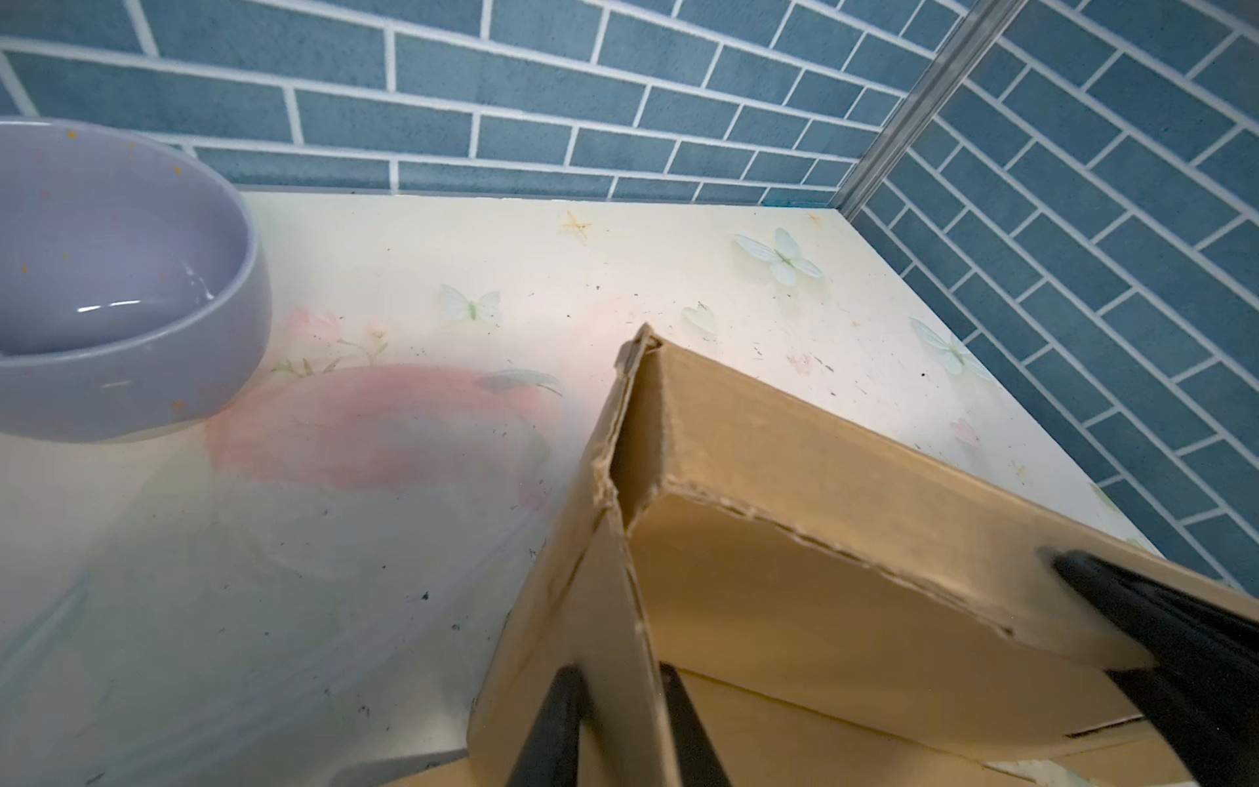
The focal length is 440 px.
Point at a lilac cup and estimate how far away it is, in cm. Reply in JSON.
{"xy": [133, 269], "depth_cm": 21.2}
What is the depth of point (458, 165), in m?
0.38
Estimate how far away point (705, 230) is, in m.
0.48
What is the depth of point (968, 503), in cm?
12.1
